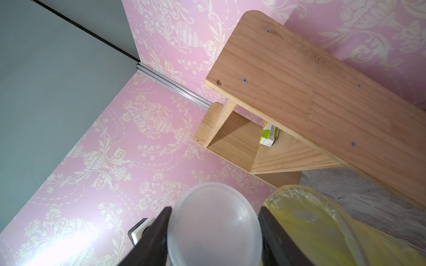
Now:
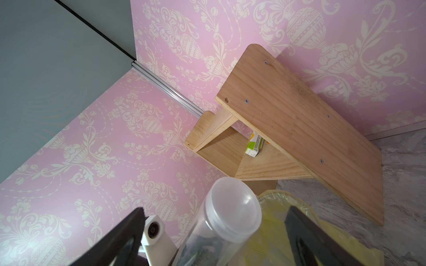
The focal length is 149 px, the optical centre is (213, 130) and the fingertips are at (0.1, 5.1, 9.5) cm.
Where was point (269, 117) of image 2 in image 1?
[276, 97]
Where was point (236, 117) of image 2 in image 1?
[233, 102]
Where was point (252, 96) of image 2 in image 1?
[251, 74]
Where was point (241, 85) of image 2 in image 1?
[236, 62]
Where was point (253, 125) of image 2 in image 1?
[255, 108]
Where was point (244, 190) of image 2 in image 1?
[231, 197]
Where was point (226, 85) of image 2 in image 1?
[217, 64]
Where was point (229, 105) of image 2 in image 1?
[222, 88]
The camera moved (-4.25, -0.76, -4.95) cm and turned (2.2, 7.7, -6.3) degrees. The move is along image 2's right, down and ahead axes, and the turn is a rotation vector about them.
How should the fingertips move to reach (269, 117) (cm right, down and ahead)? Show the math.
Same point in image 1: (276, 97)
Lens distortion: small
With the camera's turn undone = (276, 97) rotated by (-2.2, -7.7, 6.3) degrees = (256, 110)
Shift in x = 256 - 269 = -13 px
Pixels from centre = 256 - 213 = 43 px
Depth = (focal length * move right - pixels from centre * move ahead) / shift = (149 * (-4.25) - 43 * (-4.95)) / (-13) = (-633.25 - (-212.85)) / (-13) = -420.4 / (-13) = 32.3 cm
Right of the camera: about 12.2 cm
Down from the camera: about -2.6 cm
From the fingertips = (right, down, depth) - fingertips = (12.2, -2.6, 32.3) - (0.1, 5.1, 9.5) = (12.1, -7.7, 22.8) cm
Would the fingertips close on that exact spot? no
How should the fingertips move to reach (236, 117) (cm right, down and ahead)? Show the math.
Same point in image 1: (233, 102)
Lens distortion: small
With the camera's turn undone = (233, 102) rotated by (-2.2, -7.7, 6.3) degrees = (215, 109)
Shift in x = 215 - 236 = -21 px
Pixels from centre = 215 - 213 = 2 px
Depth = (focal length * move right - pixels from centre * move ahead) / shift = (149 * (-4.25) - 2 * (-4.95)) / (-21) = (-633.25 - (-9.9)) / (-21) = -623.35 / (-21) = 29.7 cm
Right of the camera: about 4.6 cm
Down from the camera: about -2.4 cm
From the fingertips = (right, down, depth) - fingertips = (4.6, -2.4, 29.7) - (0.1, 5.1, 9.5) = (4.5, -7.5, 20.2) cm
Would the fingertips close on that exact spot? no
